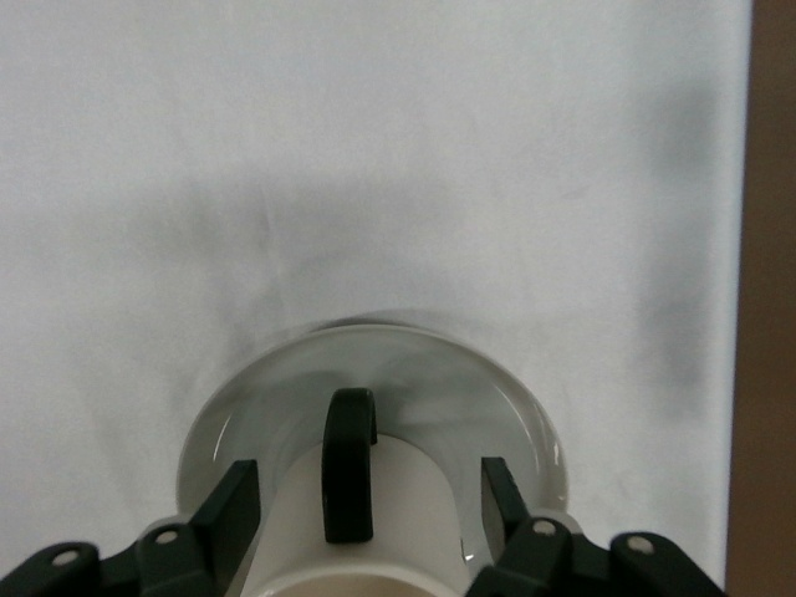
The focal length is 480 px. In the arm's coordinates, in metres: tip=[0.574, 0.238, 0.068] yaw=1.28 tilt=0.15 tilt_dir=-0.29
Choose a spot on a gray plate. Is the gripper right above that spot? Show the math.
Gray plate: pixel (411, 374)
Going straight down, the gripper lands at: (369, 475)
Gap right in the picture ≈ 0.016 m
Gap up in the picture ≈ 0.010 m
Picture right, in the arm's axes = (cos(yaw), sin(yaw)) = (cos(1.28), sin(1.28)) = (0.287, 0.958)
Picture up, in the arm's axes = (-sin(yaw), cos(yaw)) = (-0.958, 0.287)
Move = gap right × picture right + gap up × picture up = 0.016 × (0.287, 0.958) + 0.010 × (-0.958, 0.287) = (-0.005, 0.018) m
Goal = tip + move = (0.574, 0.238) + (-0.005, 0.018) = (0.569, 0.256) m
Distance to move = √((-0.005)² + 0.018²) = 0.019 m
Lined up (within 0.02 m)? 0.019 < 0.02, so yes
